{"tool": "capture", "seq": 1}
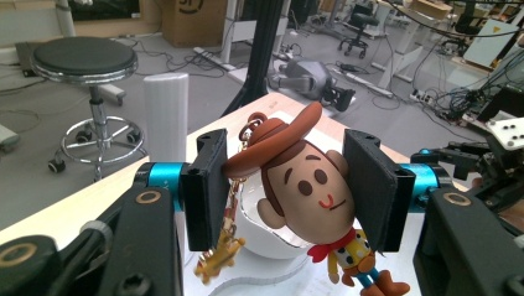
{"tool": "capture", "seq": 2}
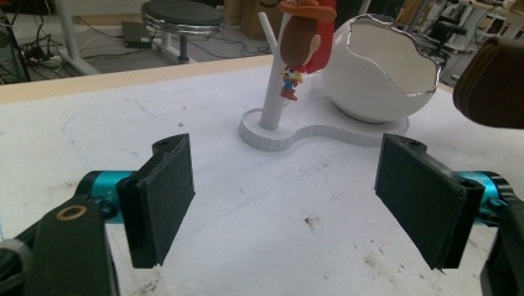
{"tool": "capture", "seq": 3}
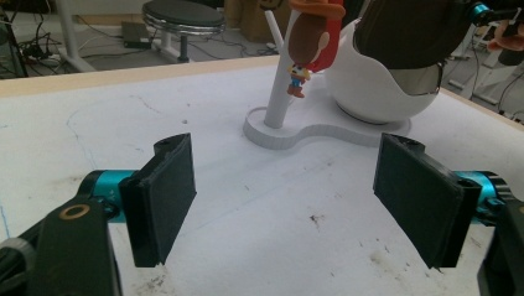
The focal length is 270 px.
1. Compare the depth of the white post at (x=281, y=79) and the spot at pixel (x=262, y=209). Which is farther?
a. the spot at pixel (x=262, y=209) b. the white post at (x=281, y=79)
b
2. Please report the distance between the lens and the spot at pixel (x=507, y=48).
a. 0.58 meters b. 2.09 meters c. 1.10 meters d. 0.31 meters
d
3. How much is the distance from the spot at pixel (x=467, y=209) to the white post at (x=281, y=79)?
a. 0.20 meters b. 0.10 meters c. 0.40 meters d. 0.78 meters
a
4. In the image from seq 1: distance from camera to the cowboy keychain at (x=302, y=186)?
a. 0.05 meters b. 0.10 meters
b
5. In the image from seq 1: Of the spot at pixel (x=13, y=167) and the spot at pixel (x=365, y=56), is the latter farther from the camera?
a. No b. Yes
b
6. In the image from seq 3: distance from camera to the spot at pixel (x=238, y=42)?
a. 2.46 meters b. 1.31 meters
a
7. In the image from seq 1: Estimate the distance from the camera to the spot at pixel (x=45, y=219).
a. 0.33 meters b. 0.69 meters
a
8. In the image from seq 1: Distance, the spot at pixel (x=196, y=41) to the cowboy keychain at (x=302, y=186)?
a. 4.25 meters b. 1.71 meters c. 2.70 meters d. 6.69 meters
c
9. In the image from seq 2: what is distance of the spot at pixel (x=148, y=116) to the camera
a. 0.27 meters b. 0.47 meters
a
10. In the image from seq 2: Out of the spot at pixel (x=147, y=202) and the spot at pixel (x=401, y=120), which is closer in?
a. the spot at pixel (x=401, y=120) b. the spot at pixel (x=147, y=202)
b
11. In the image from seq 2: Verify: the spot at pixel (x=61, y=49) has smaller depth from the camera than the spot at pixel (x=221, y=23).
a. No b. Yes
a
